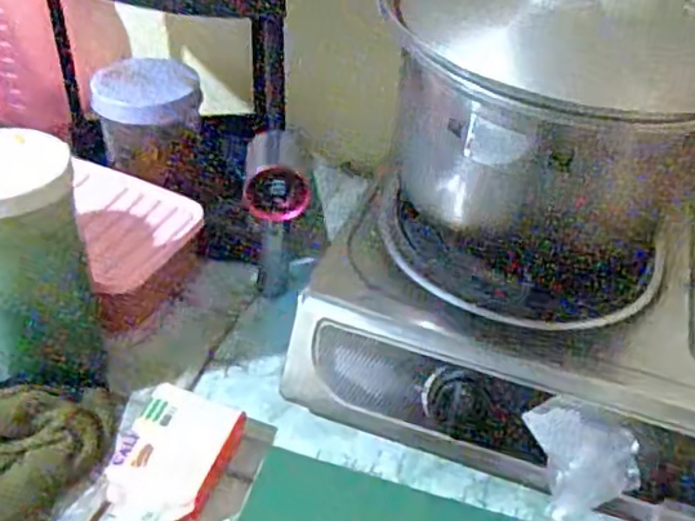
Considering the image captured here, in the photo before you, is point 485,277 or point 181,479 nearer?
point 181,479

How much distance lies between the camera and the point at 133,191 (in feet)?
2.41

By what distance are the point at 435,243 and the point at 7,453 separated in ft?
1.21

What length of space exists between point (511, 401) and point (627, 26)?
0.998ft

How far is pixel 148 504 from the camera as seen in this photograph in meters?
0.54

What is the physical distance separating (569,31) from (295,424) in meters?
0.38

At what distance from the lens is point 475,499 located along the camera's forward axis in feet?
1.86

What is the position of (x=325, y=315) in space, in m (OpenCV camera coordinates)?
(-0.017, 0.043, 0.583)

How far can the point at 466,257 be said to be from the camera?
2.030ft

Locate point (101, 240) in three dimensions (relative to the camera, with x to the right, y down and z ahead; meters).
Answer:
(-0.219, -0.018, 0.663)

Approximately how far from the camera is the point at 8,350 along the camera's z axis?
57.6 centimetres

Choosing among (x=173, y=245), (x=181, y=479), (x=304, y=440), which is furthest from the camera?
(x=173, y=245)

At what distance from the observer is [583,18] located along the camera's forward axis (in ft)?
1.91

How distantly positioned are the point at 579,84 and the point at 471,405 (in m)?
0.27

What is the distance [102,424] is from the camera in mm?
585

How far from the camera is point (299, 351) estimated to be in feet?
1.93

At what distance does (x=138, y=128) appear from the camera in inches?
29.63

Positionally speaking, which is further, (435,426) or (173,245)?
(173,245)

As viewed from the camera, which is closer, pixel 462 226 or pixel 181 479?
pixel 181 479

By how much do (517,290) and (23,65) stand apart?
652 millimetres

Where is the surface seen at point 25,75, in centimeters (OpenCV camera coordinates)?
(-38.9, -22.3, 90.2)

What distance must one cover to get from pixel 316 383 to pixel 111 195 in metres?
0.29

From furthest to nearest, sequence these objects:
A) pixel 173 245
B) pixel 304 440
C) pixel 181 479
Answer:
pixel 173 245
pixel 304 440
pixel 181 479
